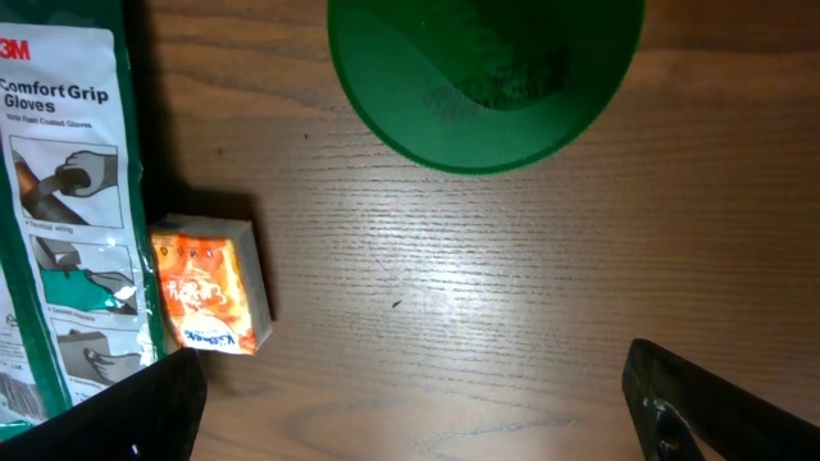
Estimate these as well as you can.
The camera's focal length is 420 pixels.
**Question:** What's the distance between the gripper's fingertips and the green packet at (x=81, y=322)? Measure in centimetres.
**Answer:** around 20.7 centimetres

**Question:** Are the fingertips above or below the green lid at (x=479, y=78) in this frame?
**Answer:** below

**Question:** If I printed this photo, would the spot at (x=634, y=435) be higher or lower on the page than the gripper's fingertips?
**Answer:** lower

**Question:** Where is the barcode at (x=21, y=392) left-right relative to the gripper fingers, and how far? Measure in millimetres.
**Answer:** left 235 millimetres

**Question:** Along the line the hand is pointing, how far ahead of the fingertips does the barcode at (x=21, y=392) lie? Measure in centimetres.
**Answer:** around 11.3 centimetres

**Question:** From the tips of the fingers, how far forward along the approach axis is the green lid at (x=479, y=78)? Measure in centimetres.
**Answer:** around 2.6 centimetres

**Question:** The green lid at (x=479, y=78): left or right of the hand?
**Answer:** right

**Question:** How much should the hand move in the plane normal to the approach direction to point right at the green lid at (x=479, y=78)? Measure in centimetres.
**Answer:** right 1.6 centimetres and up 6.3 centimetres

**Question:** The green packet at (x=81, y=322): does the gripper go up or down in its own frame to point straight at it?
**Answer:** down

